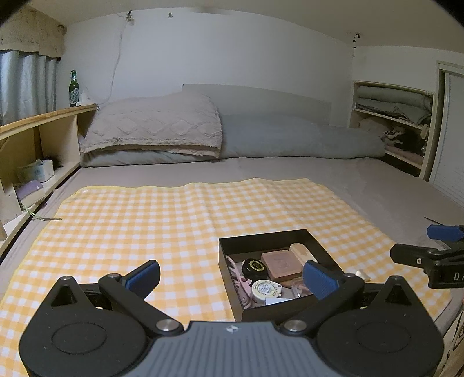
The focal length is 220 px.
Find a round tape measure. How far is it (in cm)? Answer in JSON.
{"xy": [263, 288], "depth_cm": 37.3}
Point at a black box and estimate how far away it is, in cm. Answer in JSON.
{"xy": [244, 246], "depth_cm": 43.9}
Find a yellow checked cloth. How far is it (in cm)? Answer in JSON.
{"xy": [110, 229], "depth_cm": 51.3}
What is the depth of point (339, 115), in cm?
146.9
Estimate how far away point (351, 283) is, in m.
0.083
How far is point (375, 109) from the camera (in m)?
1.219
